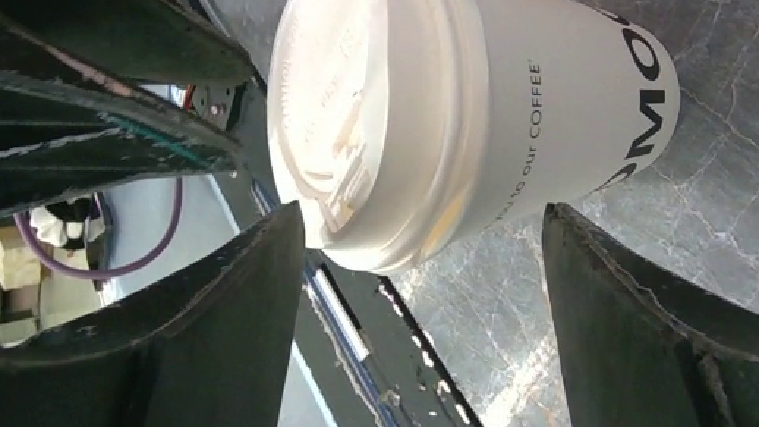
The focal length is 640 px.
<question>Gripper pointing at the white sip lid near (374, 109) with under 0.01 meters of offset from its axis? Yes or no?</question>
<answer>No</answer>
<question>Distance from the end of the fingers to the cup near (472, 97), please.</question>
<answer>About 30 millimeters</answer>
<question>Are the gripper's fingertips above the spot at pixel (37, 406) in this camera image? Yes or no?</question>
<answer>Yes</answer>
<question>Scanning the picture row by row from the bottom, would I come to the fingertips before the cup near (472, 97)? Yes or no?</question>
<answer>Yes</answer>
